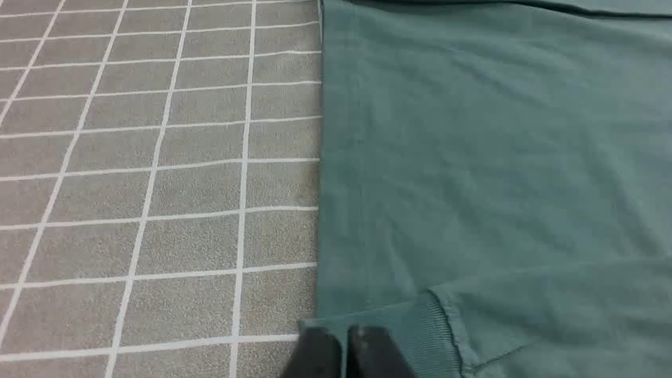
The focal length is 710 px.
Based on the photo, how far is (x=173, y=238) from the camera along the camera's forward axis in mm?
334

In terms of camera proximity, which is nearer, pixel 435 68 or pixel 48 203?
pixel 48 203

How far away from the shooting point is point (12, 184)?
36.8 centimetres

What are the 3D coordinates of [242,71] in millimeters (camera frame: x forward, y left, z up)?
(453, 59, 74)

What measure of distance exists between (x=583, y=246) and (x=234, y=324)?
15.8cm

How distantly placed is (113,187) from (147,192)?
1.9cm

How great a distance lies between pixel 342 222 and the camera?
1.109 feet

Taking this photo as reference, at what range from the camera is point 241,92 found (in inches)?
17.04

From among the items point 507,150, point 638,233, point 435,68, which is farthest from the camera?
point 435,68

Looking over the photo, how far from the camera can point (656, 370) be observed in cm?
27.0

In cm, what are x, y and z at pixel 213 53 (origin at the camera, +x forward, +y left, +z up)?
(47.3, 8.0, 8.9)

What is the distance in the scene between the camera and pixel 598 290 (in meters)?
0.301

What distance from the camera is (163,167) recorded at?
377 millimetres

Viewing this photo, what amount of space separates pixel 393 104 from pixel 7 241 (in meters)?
0.218

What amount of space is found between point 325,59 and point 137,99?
120mm

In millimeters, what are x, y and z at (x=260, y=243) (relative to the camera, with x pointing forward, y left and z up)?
(329, 35, -25)

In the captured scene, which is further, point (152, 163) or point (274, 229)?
point (152, 163)

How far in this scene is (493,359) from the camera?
275 mm

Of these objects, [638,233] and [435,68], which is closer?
[638,233]

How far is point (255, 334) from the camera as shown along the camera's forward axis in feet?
0.944

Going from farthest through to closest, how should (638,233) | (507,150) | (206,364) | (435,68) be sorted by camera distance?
(435,68), (507,150), (638,233), (206,364)

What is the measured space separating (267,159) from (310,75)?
88 millimetres

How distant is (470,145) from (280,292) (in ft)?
0.463
